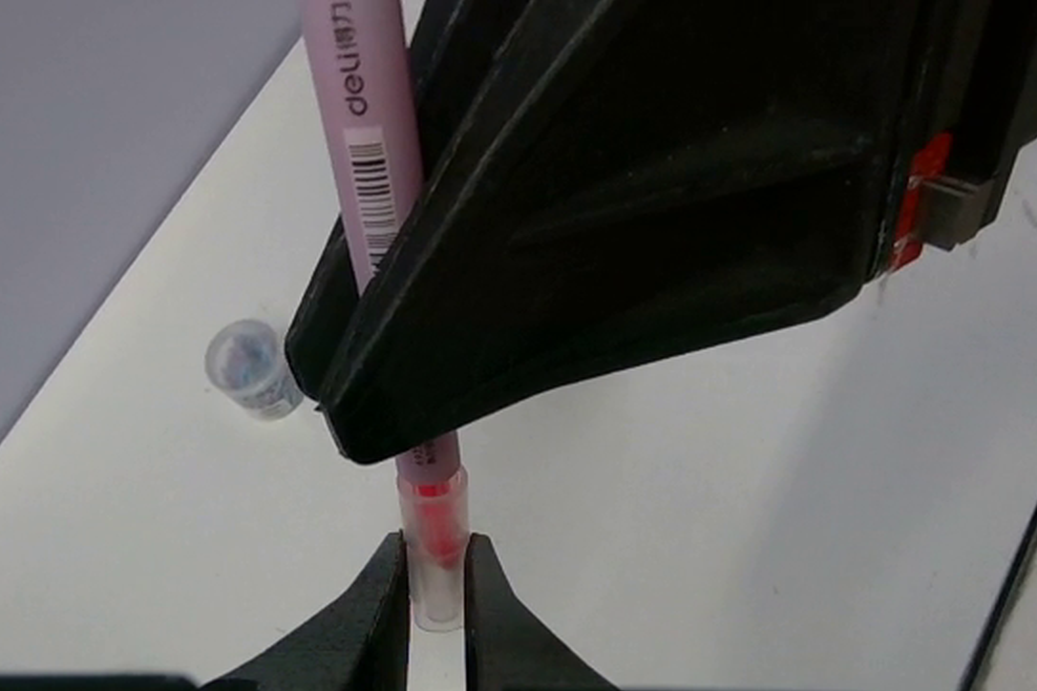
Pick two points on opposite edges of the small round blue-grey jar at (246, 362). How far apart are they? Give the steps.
Real size ~ 7.5 cm
Endpoints: (231, 323), (268, 419)
Size in pixels = sqrt((268 - 231)**2 + (419 - 323)**2) = 103 px
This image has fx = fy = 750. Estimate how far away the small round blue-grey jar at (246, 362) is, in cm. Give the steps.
Depth = focal length * real size / size in pixels = 750 * 7.5 / 103 = 54.6 cm
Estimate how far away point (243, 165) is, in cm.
66.8
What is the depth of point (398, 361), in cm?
9.8
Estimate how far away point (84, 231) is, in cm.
61.3
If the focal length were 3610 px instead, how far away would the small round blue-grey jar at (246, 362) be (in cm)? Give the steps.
Depth = focal length * real size / size in pixels = 3610 * 7.5 / 103 = 262.9 cm
